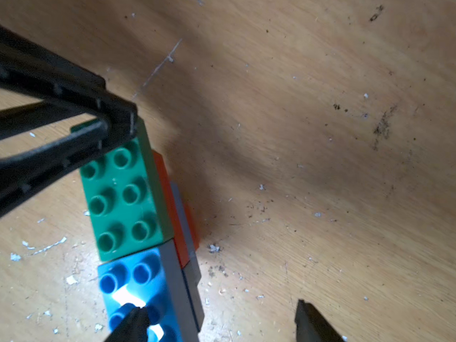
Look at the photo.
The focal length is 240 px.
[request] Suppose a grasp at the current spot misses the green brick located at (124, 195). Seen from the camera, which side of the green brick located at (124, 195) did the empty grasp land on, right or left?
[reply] Right.
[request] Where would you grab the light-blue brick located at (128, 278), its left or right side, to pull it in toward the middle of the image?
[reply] Right.
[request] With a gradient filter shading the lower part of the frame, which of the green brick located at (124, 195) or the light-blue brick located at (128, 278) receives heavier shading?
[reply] The light-blue brick.
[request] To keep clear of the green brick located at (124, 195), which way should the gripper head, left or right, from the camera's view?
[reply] Right.
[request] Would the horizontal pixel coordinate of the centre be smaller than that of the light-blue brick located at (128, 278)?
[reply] No.
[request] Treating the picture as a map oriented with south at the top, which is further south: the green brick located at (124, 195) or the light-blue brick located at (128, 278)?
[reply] The green brick.
